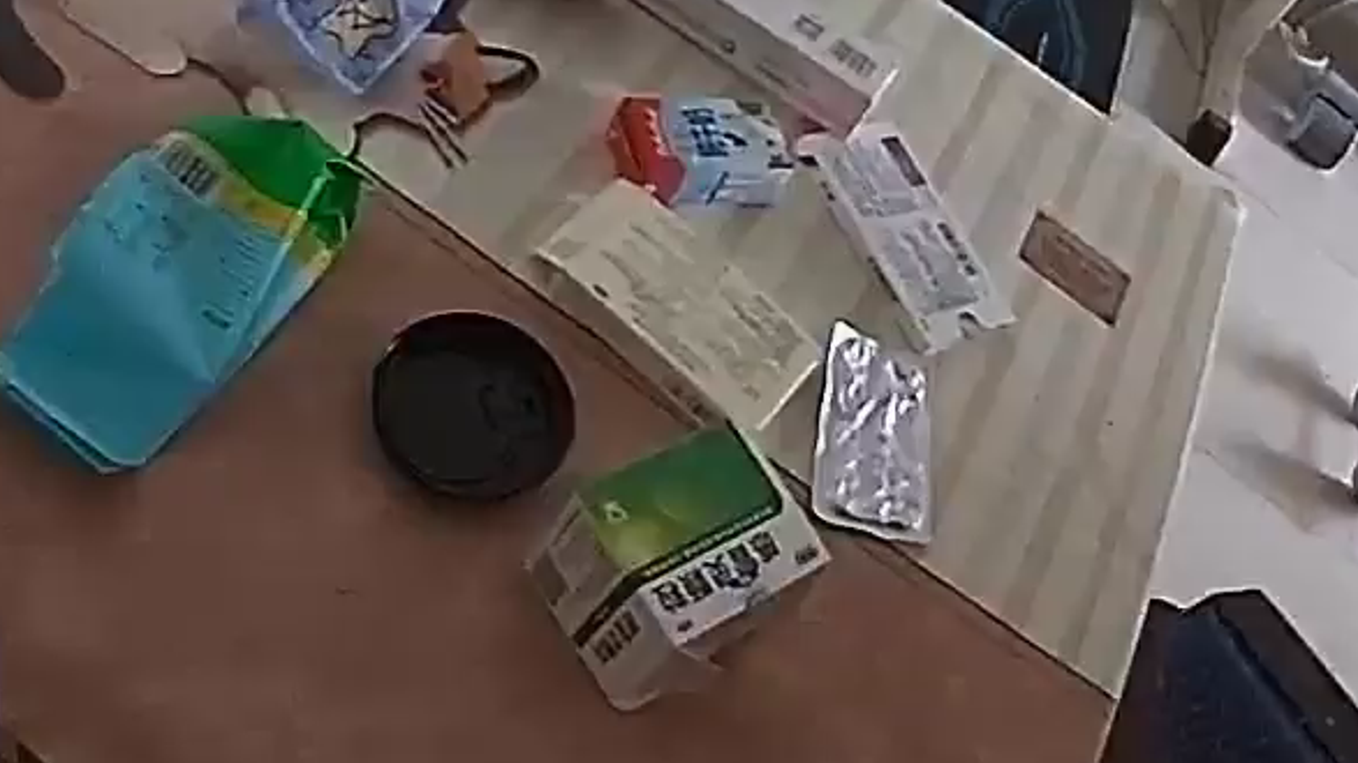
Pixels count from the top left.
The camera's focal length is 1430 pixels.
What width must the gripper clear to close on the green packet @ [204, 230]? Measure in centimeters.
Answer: roughly 9.6 centimeters
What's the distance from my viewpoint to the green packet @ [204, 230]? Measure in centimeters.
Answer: Somewhere near 60.5 centimeters.
